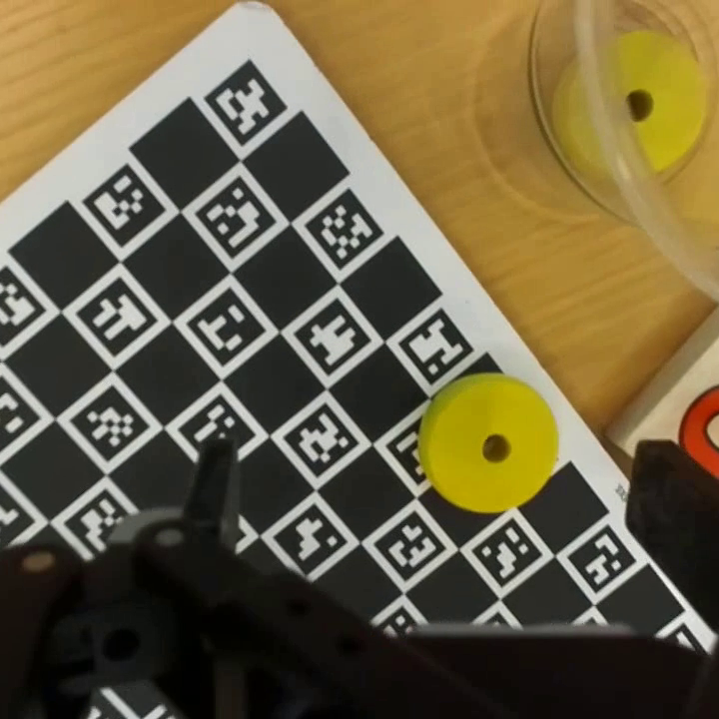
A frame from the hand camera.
Prompt: Ignore everything else; how wide is the holed yellow disc seen at (488, 427), in m? Reply in plain English.
Response: I'd say 0.037 m.

Prompt: What's the camera depth reading for the holed yellow disc seen at (488, 427), in m? Reply in plain English.
Response: The depth is 0.191 m.

